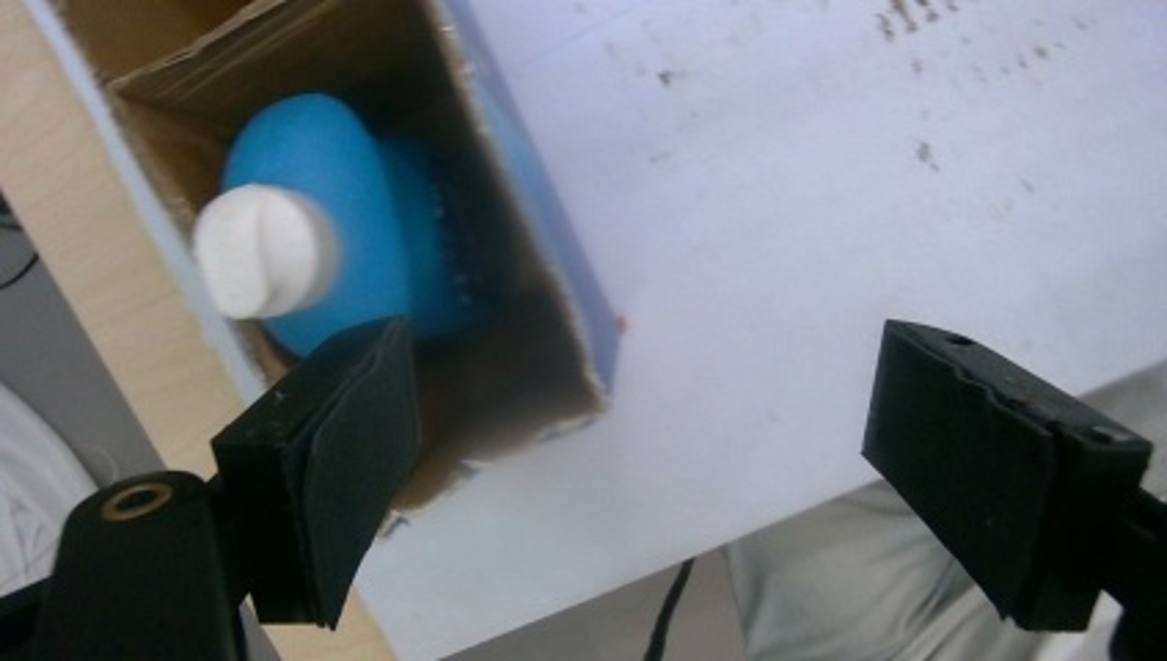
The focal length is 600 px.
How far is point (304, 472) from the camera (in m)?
0.067
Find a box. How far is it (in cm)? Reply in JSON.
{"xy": [196, 61], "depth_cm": 17.5}
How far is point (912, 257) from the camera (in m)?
0.326
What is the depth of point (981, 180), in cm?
31.8
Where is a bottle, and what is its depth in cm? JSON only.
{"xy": [326, 252], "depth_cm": 15.2}
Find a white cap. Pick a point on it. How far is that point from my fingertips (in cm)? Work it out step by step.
Where the fingertips would meet: at (635, 370), depth ≈ 11.4 cm
White cap: at (265, 240), depth ≈ 14.0 cm
Ahead = object depth - fingertip depth = 14.0 - 11.4 = 2.6 cm
Right of the fingertips ≈ -8.5 cm
Down from the fingertips ≈ -2.9 cm
Straight-line distance = sqrt(ahead^2 + right^2 + down^2) = sqrt(2.6^2 + (-8.5)^2 + (-2.9)^2) = 9.3 cm
